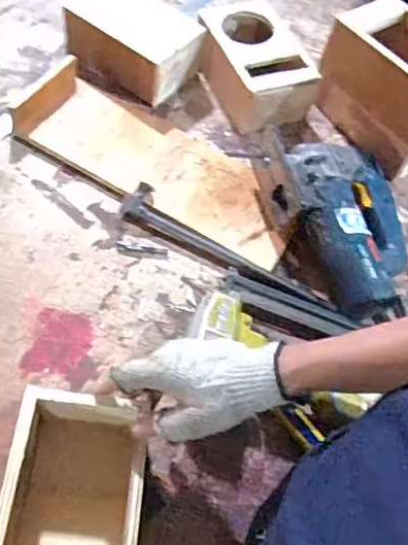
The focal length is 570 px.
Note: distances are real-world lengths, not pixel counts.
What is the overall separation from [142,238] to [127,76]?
0.28 metres

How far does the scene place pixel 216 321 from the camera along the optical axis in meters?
0.62

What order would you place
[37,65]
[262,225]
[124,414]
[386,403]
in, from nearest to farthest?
[386,403] < [124,414] < [262,225] < [37,65]

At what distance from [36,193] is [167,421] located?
397mm

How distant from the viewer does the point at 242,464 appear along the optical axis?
0.62 metres

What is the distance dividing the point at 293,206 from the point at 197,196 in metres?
0.14

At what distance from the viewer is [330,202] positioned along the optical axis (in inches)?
27.78

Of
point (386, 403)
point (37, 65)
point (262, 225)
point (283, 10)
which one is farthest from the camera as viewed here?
point (283, 10)

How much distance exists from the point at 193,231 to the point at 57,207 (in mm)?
182

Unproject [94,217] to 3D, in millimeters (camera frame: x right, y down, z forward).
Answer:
(-145, -72, 742)

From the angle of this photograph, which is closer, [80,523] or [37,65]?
[80,523]

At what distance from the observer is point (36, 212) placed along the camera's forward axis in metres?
0.73

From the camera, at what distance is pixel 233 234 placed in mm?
749

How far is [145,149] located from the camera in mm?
802

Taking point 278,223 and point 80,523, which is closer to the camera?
point 80,523

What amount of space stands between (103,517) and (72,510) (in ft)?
0.10

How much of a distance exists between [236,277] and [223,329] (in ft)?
0.30

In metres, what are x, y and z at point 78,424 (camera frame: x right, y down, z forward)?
(-0.129, 0.155, 0.595)

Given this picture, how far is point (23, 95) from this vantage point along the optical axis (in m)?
0.81

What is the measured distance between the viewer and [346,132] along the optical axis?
34.04 inches

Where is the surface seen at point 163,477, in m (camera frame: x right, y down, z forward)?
(-0.043, 0.207, 0.601)

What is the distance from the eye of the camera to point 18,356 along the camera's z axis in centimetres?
63.9

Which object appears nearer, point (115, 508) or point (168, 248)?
point (115, 508)
